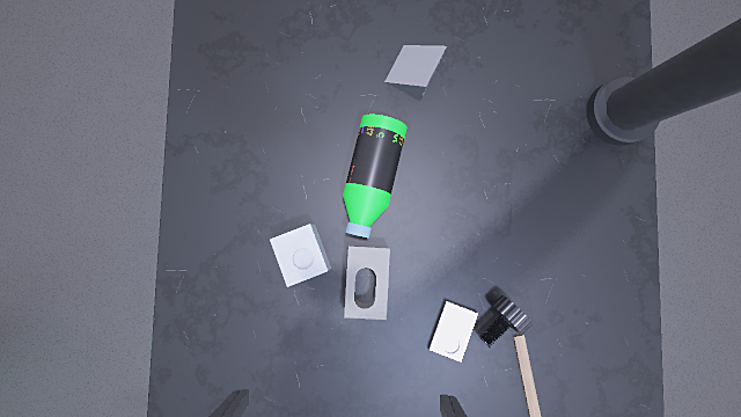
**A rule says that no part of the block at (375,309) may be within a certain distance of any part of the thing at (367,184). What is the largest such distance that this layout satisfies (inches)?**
0.4

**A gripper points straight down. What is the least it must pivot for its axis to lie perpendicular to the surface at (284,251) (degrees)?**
0

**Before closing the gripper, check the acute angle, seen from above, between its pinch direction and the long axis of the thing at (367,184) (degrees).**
77

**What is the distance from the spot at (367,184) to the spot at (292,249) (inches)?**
4.7

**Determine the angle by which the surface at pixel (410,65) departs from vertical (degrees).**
51

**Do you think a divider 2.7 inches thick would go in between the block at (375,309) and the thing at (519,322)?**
Yes

